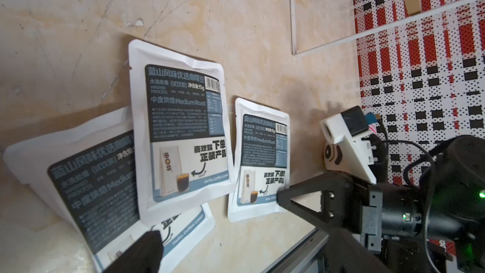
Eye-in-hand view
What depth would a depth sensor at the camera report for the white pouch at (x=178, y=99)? Looks like 0.169 meters.
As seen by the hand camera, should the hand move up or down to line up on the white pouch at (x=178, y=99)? Shift up, then it points at the white pouch at (x=178, y=99).
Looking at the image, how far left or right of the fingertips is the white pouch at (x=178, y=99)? Something like 0.053 meters left.
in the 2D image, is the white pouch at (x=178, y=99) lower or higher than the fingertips In the 2D image, the white pouch at (x=178, y=99) appears higher than the fingertips.
